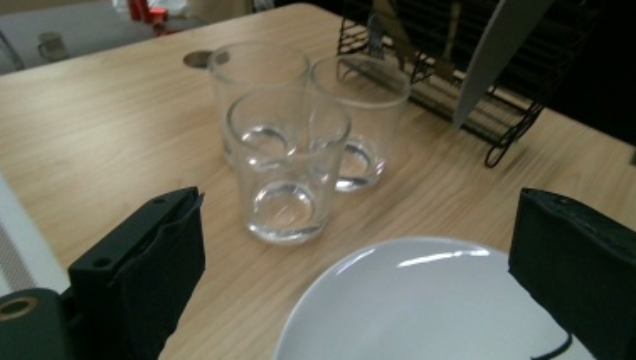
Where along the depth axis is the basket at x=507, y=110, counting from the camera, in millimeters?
404 millimeters
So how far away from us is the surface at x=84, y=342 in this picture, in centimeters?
6.0 centimeters
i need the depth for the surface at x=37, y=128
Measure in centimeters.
32.1 centimeters
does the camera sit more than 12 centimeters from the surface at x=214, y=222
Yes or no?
yes
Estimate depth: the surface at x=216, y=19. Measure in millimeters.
2092 millimeters
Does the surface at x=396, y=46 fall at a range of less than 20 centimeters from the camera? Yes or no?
no
